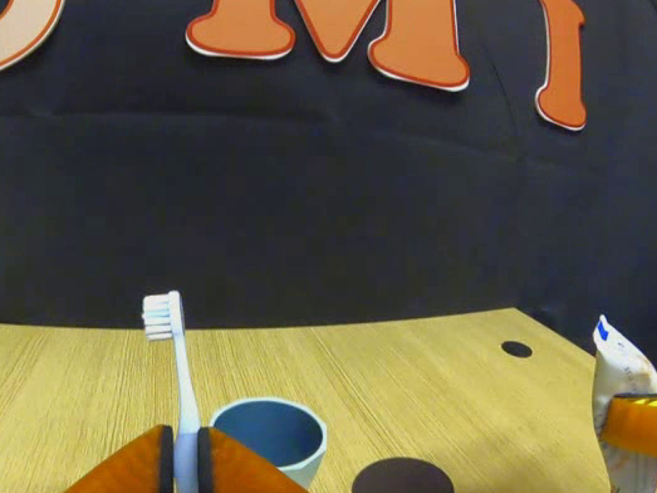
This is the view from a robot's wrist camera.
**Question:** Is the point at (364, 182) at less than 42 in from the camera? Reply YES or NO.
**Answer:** YES.

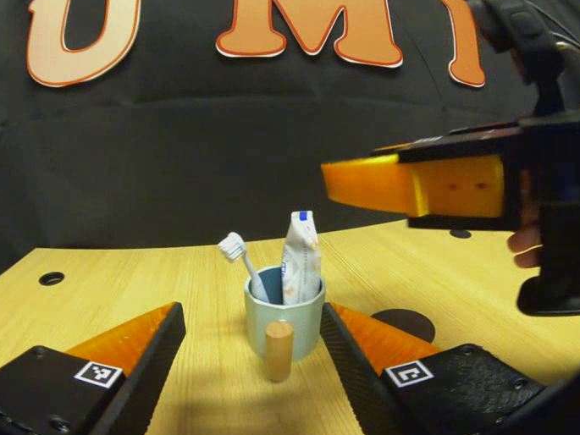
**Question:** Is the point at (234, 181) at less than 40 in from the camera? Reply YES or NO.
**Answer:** YES.

